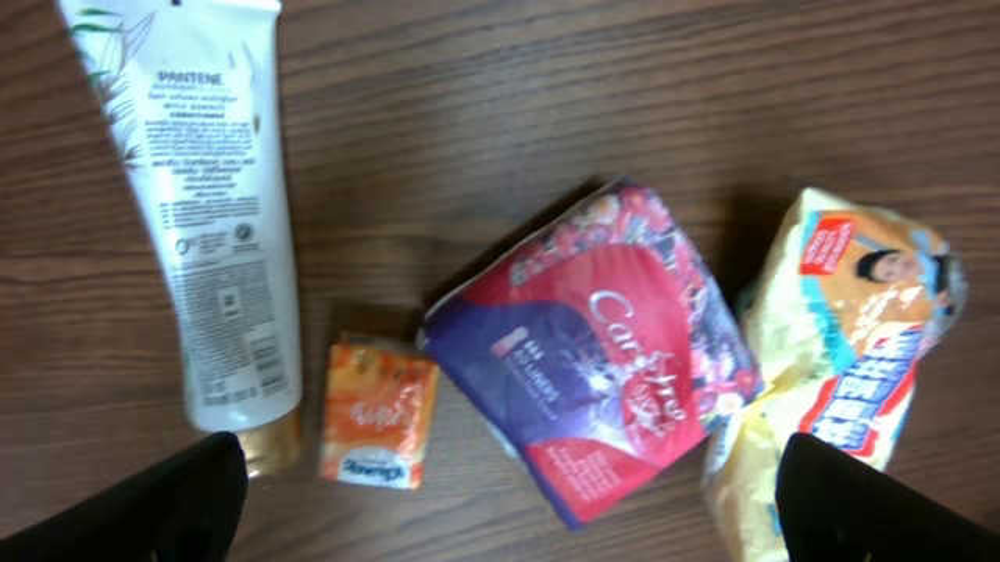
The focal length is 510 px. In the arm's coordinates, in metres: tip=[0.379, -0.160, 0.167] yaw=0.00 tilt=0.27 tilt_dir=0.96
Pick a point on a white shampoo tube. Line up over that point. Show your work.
White shampoo tube: at (175, 53)
Where the gripper would land: (452, 283)
Offset right in the image ≈ -0.104 m
Offset up in the image ≈ 0.093 m
Image right, in the arm's axes = (cos(yaw), sin(yaw)) = (cos(0.00), sin(0.00)) = (1.000, 0.000)
Image up, in the arm's axes = (-sin(yaw), cos(yaw)) = (0.000, 1.000)
Move = offset right × image right + offset up × image up = -0.104 × (1.000, 0.000) + 0.093 × (0.000, 1.000) = (-0.104, 0.093) m
Goal = tip + move = (0.379, -0.160) + (-0.104, 0.093) = (0.275, -0.067) m
Distance to move = √((-0.104)² + 0.093²) = 0.140 m
Lined up already (within 0.02 m)? 0.140 ≥ 0.02, so no
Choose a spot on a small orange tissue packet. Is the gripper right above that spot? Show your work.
Small orange tissue packet: at (383, 375)
Where the gripper would land: (452, 283)
Offset right in the image ≈ -0.032 m
Offset up in the image ≈ -0.046 m
Image right, in the arm's axes = (cos(yaw), sin(yaw)) = (cos(0.00), sin(0.00)) = (1.000, 0.000)
Image up, in the arm's axes = (-sin(yaw), cos(yaw)) = (0.000, 1.000)
Move = offset right × image right + offset up × image up = -0.032 × (1.000, 0.000) + (-0.046) × (0.000, 1.000) = (-0.032, -0.046) m
Goal = tip + move = (0.379, -0.160) + (-0.032, -0.046) = (0.347, -0.206) m
Distance to move = √((-0.032)² + (-0.046)²) = 0.056 m
Lined up (within 0.02 m)? 0.056 ≥ 0.02, so no
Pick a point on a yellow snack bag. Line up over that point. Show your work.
Yellow snack bag: at (855, 303)
Where the gripper would land: (452, 283)
Offset right in the image ≈ 0.181 m
Offset up in the image ≈ -0.006 m
Image right, in the arm's axes = (cos(yaw), sin(yaw)) = (cos(0.00), sin(0.00)) = (1.000, 0.000)
Image up, in the arm's axes = (-sin(yaw), cos(yaw)) = (0.000, 1.000)
Move = offset right × image right + offset up × image up = 0.181 × (1.000, 0.000) + (-0.006) × (0.000, 1.000) = (0.181, -0.006) m
Goal = tip + move = (0.379, -0.160) + (0.181, -0.006) = (0.560, -0.166) m
Distance to move = √(0.181² + (-0.006)²) = 0.181 m
Lined up already (within 0.02 m)? 0.181 ≥ 0.02, so no
